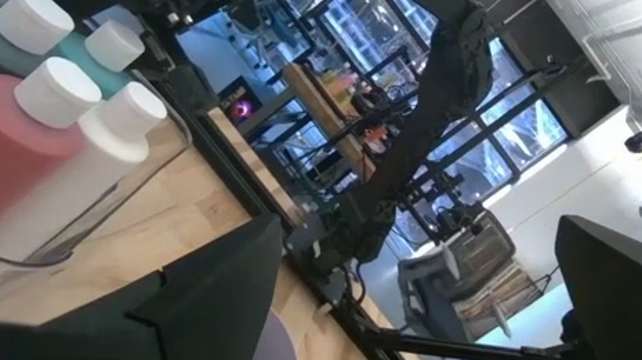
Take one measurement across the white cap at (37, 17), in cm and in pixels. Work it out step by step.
True size ~ 2.9 cm
Edges: (12, 43), (53, 2)
Apparent size = sqrt((53 - 12)**2 + (43 - 2)**2) = 58 px
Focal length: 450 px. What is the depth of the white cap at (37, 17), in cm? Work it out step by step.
Distance = focal length * true size / apparent size = 450 * 2.9 / 58 = 22.5 cm
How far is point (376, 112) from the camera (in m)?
2.04
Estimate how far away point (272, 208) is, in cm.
71.4
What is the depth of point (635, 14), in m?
3.80
